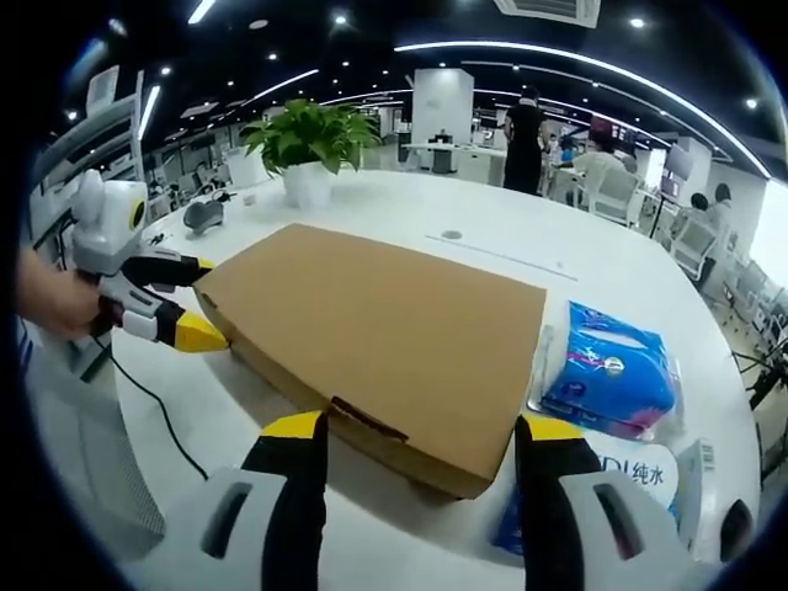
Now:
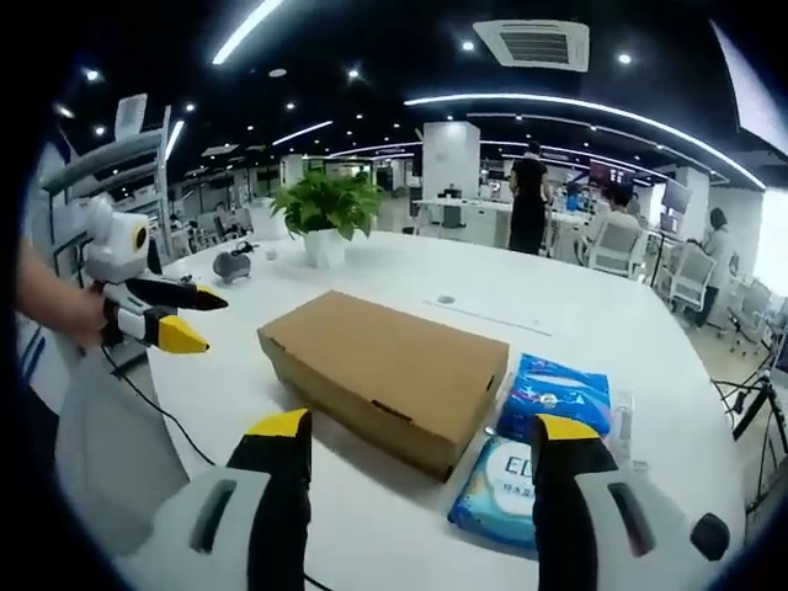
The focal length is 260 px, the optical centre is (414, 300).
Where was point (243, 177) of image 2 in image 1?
[224, 135]
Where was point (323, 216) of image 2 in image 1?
[305, 146]
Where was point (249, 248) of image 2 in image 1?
[226, 197]
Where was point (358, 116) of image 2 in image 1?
[345, 63]
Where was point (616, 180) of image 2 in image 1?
[617, 136]
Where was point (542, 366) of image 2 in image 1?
[595, 318]
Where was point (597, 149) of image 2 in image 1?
[597, 106]
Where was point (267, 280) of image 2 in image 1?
[242, 225]
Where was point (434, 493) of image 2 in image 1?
[469, 503]
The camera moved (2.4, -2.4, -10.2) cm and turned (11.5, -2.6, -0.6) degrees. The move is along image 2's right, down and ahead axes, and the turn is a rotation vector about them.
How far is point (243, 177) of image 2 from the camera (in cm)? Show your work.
Same point in image 1: (224, 135)
Lens distortion: too large to triangulate
Depth ~ 521.4 cm
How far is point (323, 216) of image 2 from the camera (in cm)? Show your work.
Same point in image 1: (305, 146)
Lens distortion: too large to triangulate
Depth ~ 71.5 cm
